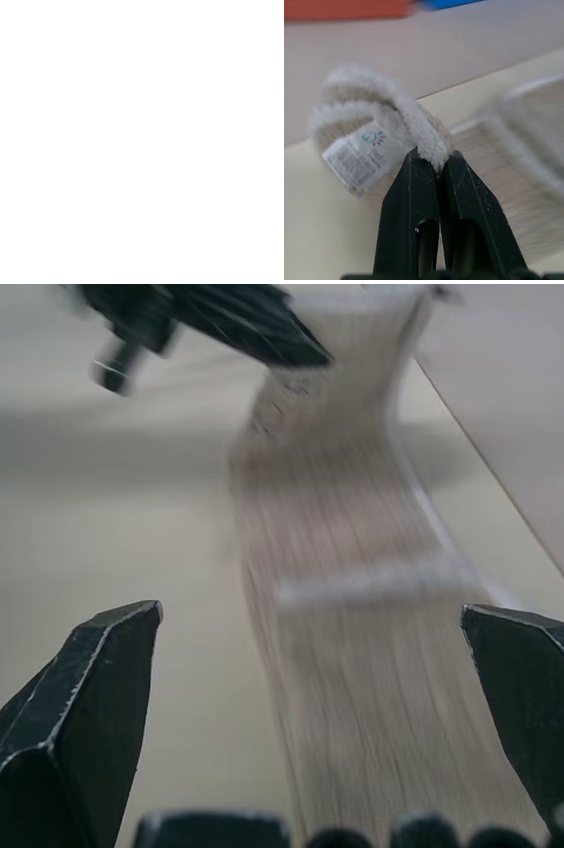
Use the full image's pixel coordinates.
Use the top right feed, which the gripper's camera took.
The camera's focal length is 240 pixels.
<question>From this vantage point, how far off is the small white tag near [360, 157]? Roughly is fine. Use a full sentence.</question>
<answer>The distance from the camera to the small white tag near [360, 157] is 0.12 m.</answer>
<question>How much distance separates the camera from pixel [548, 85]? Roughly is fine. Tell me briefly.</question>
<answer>The range from the camera to pixel [548, 85] is 0.25 m.</answer>
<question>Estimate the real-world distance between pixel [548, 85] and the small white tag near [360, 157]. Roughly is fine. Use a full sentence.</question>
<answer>The segment joining pixel [548, 85] and the small white tag near [360, 157] has a length of 0.22 m.</answer>
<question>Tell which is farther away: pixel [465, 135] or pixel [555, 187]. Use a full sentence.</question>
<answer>Looking at pixel [465, 135] and pixel [555, 187], the one further back is pixel [465, 135].</answer>
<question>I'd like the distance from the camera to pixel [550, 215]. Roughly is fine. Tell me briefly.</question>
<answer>The distance from the camera to pixel [550, 215] is 0.17 m.</answer>
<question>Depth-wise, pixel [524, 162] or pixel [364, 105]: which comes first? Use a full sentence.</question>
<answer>In the depth comparison of pixel [524, 162] and pixel [364, 105], the closer one is pixel [364, 105].</answer>
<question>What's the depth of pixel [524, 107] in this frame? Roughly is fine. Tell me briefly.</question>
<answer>The distance from the camera to pixel [524, 107] is 0.23 m.</answer>
